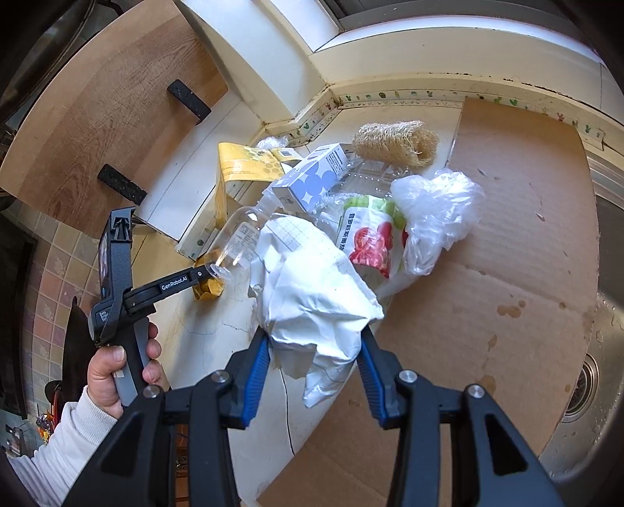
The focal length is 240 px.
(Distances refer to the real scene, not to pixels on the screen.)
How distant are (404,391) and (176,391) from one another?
84mm

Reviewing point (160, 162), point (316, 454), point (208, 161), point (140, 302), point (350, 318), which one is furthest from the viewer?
point (208, 161)

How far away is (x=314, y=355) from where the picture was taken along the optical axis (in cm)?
10.4

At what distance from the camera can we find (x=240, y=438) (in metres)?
0.191

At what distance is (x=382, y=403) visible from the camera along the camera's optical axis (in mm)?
69

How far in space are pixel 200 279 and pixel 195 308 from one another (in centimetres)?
11.7

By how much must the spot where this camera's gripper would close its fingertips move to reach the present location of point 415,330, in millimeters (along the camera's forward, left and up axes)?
(22, -70, -7)

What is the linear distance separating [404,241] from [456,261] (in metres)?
0.043

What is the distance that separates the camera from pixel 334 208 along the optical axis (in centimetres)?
21.5

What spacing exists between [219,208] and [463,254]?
0.282 meters

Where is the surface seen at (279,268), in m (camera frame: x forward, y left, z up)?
(0.112, 0.016, -0.001)

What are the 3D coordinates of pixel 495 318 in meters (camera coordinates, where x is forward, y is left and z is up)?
(0.122, -0.121, -0.034)

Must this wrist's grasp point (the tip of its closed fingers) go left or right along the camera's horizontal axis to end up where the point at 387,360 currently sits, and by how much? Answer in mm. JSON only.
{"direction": "right", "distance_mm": 29}

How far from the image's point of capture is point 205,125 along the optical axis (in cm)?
30.7

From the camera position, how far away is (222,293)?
296mm

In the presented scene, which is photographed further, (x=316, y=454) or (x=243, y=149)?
(x=243, y=149)

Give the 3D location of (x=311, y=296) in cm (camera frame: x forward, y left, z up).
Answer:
(10.1, 0.1, -1.3)

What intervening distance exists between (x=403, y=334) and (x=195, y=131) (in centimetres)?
38.9

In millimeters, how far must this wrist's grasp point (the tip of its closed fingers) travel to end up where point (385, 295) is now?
69

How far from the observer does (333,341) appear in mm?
102

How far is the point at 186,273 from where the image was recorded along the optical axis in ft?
0.693

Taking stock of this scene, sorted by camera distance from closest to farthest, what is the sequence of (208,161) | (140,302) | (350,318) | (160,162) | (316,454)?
(350,318) < (316,454) < (140,302) < (160,162) < (208,161)

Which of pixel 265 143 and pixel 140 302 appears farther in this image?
pixel 265 143

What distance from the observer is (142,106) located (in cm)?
19.0

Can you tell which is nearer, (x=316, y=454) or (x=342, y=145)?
(x=316, y=454)

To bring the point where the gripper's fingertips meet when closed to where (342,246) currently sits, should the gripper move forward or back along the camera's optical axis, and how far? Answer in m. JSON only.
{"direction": "forward", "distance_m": 0.045}

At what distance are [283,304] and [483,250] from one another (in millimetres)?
147
